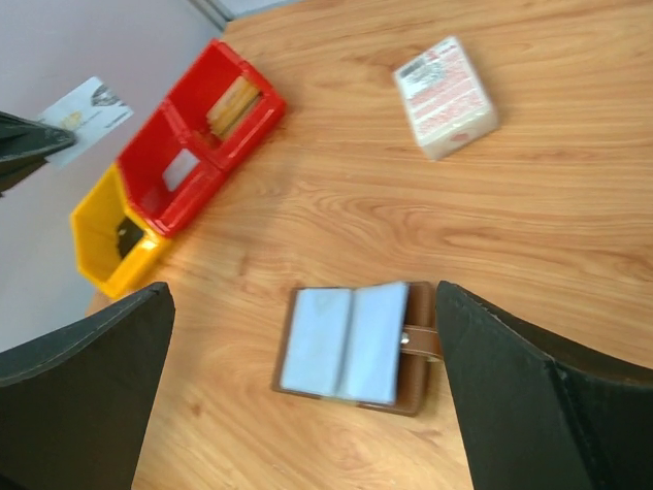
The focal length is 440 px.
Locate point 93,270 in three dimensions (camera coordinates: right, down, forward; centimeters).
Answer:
(-32.9, 3.6, 60.4)

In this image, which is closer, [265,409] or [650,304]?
[650,304]

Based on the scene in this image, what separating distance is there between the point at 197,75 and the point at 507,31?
42.5cm

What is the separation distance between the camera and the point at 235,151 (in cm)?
56.6

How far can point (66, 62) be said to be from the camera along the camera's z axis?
0.666 meters

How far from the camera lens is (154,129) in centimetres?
66.0

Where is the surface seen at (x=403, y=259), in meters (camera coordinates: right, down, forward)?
(0.069, 0.013, 0.401)

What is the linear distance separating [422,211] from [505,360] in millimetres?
320

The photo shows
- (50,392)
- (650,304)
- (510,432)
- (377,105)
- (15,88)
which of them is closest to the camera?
(50,392)

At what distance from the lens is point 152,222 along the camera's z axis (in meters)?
0.579

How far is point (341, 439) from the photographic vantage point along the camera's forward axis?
36.7 cm

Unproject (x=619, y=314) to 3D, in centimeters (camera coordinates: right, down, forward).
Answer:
(18.9, 4.5, 29.4)

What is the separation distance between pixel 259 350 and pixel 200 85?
42.1cm

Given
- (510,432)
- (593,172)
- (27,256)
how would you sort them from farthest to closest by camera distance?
(27,256) → (593,172) → (510,432)

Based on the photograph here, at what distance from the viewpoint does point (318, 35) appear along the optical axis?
24.47 inches

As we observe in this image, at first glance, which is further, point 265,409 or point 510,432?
point 265,409

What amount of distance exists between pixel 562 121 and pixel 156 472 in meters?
0.524

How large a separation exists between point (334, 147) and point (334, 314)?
20.4 cm

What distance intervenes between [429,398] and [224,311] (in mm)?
263

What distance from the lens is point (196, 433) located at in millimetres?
460

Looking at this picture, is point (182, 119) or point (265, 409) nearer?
point (265, 409)

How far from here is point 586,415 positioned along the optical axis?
0.231 feet

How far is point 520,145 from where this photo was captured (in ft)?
1.248
